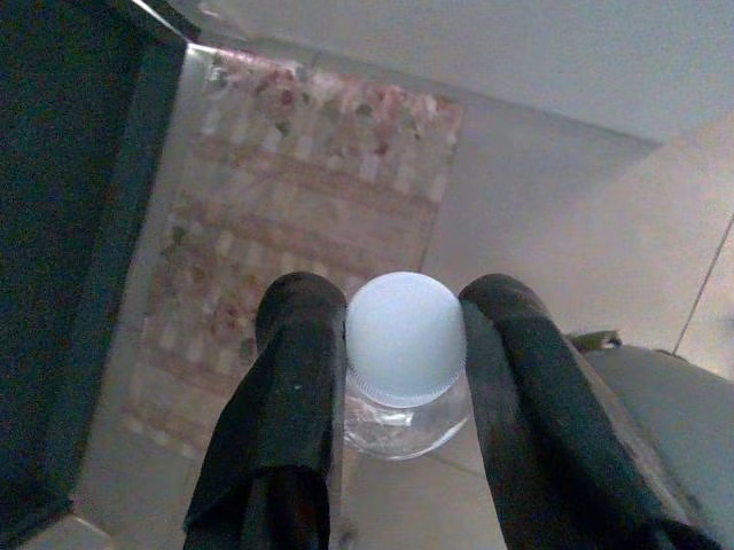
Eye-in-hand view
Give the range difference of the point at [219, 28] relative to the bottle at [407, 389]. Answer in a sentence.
The distance from the camera to the point at [219, 28] exceeds that to the bottle at [407, 389] by 22.8 inches.

